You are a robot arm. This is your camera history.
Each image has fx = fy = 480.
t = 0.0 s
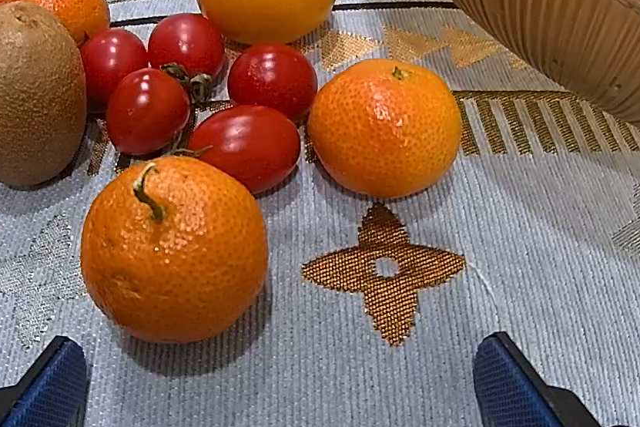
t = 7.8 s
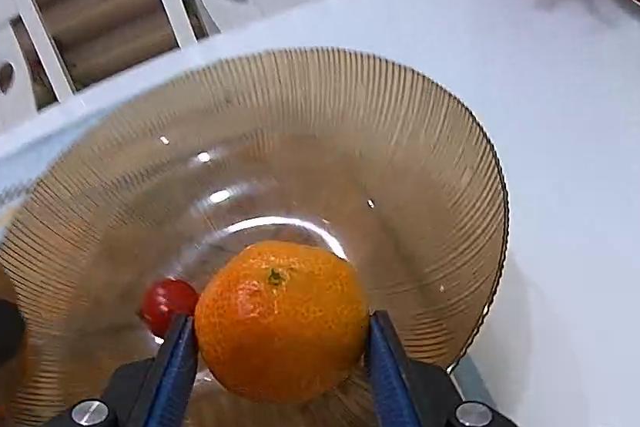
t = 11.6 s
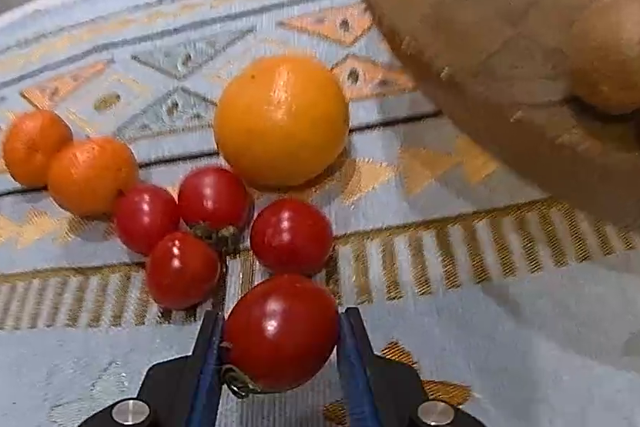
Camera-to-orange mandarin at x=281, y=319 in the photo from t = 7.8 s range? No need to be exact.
4 inches
